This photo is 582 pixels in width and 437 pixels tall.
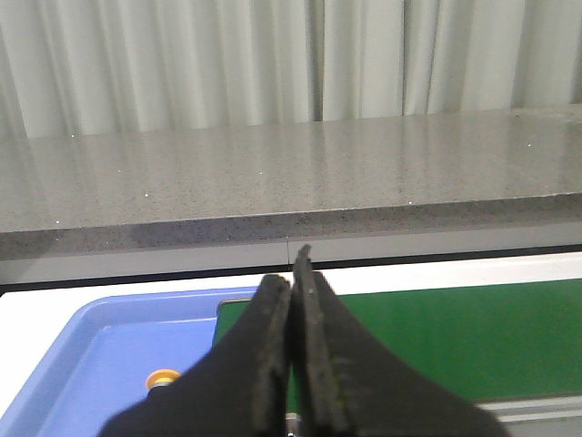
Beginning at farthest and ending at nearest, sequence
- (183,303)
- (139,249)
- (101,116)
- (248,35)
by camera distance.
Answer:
(101,116) > (248,35) > (139,249) > (183,303)

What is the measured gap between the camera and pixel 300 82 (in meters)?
1.207

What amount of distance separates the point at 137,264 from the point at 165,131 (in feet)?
2.113

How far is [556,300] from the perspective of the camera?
0.439 metres

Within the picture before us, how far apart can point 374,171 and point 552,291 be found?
1.233 ft

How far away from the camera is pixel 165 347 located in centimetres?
51.6

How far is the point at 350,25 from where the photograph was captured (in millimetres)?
1177

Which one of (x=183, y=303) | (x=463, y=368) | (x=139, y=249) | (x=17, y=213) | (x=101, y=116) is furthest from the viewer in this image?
(x=101, y=116)

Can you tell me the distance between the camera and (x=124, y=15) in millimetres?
1101

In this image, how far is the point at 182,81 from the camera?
3.941ft

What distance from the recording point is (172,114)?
48.85 inches

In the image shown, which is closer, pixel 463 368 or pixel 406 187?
pixel 463 368

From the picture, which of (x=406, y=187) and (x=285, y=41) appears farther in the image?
(x=285, y=41)

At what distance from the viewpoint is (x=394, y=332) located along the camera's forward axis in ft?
1.366

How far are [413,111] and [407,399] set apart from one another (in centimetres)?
125.3

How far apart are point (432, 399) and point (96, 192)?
0.776 m

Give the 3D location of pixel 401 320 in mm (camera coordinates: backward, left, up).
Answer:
(-430, -105, -118)

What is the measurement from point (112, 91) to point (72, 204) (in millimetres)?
594

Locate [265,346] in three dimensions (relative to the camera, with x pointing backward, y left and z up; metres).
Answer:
(-0.081, 0.005, -0.027)

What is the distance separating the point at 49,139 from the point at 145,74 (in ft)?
1.037

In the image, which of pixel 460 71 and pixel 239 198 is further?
pixel 460 71

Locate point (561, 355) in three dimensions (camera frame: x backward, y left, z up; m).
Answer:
(-0.372, -0.223, -0.130)

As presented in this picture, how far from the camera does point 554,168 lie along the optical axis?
0.728 m
